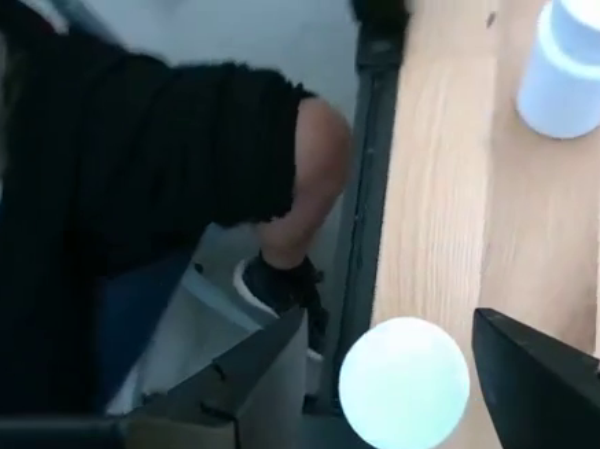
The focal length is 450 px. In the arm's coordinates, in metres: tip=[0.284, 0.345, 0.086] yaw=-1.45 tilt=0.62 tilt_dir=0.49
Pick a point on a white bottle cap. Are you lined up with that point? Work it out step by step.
White bottle cap: pixel (404, 385)
Where the gripper would land if it went straight down: (393, 326)
Offset right in the image: about 0.002 m
Offset up in the image: about -0.014 m
Image right, in the arm's axes = (cos(yaw), sin(yaw)) = (cos(-1.45), sin(-1.45)) = (0.121, -0.993)
Image up, in the arm's axes = (-sin(yaw), cos(yaw)) = (0.993, 0.121)
Move = offset right * image right + offset up * image up = 0.002 * (0.121, -0.993) + (-0.014) * (0.993, 0.121) = (-0.014, -0.004) m
Target = tip + move = (0.284, 0.345) + (-0.014, -0.004) = (0.270, 0.341) m
Length of the move = sqrt((-0.014)^2 + (-0.004)^2) = 0.015 m
Lined up (within 0.02 m)? 0.015 < 0.02, so yes
